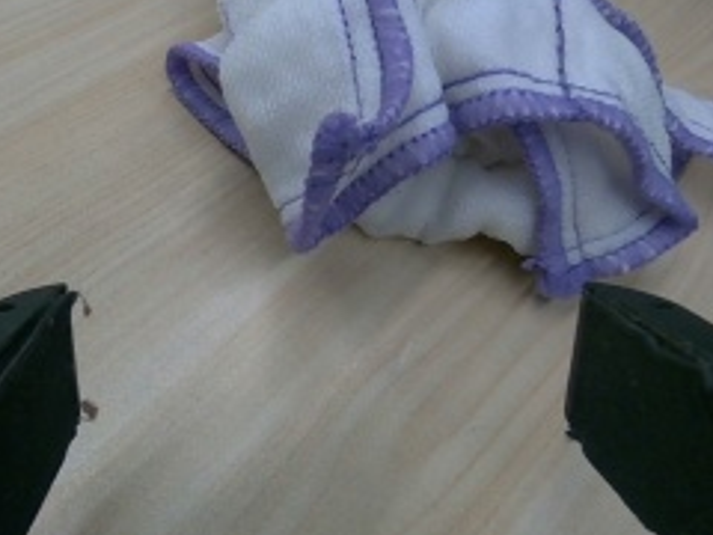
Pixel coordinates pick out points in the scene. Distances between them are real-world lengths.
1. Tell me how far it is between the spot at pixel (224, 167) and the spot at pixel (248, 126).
2.2 cm.
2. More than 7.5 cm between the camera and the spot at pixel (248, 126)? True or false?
True.
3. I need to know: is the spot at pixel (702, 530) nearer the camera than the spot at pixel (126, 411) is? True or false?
True.
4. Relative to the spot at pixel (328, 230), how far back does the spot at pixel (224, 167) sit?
2.4 cm.
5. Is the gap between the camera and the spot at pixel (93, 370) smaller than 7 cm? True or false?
False.
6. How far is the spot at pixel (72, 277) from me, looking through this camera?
13.5 cm.
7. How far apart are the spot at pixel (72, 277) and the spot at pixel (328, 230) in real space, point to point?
5.7 cm.
